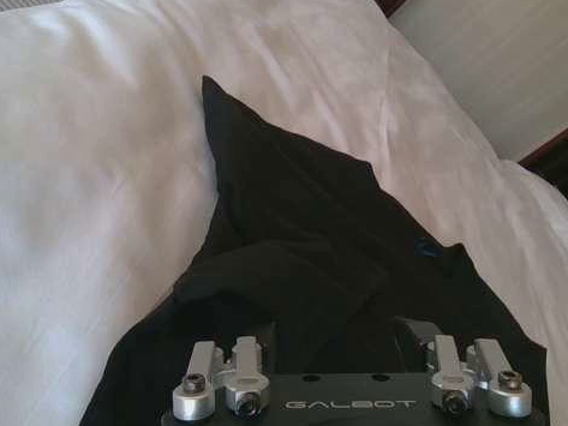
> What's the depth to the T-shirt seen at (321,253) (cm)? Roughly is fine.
It's about 32 cm away.
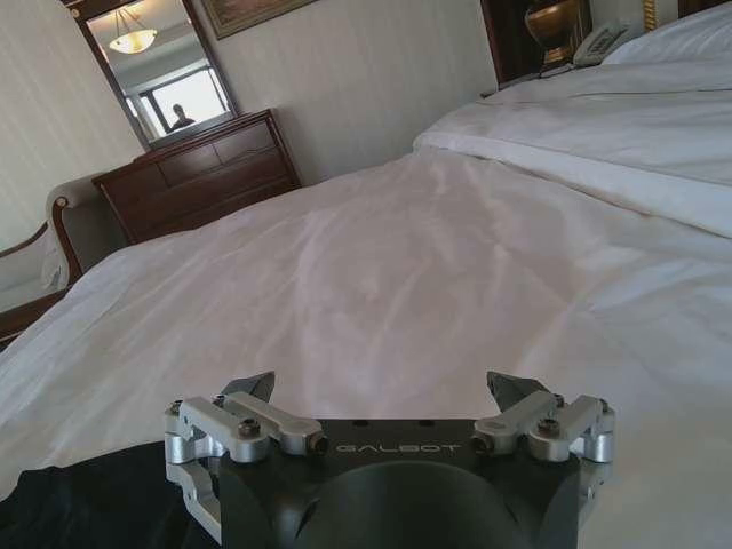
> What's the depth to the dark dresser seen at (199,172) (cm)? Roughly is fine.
It's about 273 cm away.
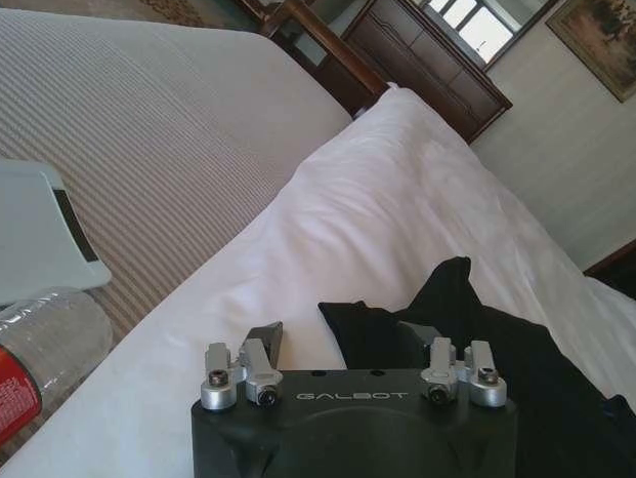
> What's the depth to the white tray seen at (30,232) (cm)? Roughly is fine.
It's about 33 cm away.
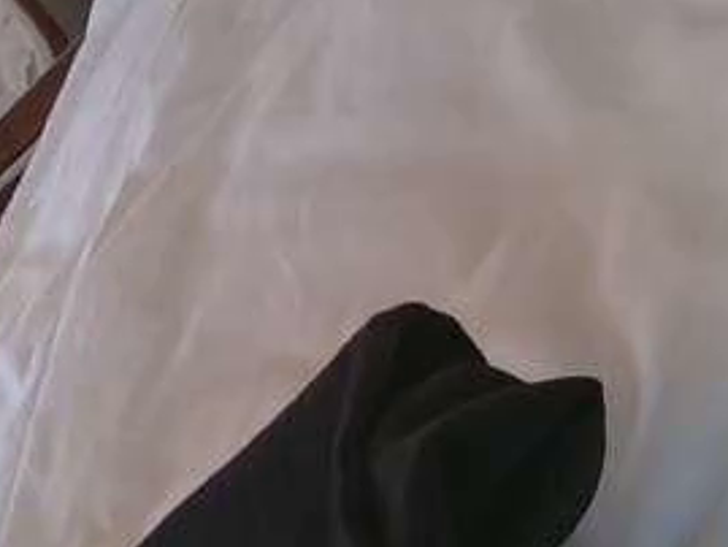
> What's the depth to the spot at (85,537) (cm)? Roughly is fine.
It's about 42 cm away.
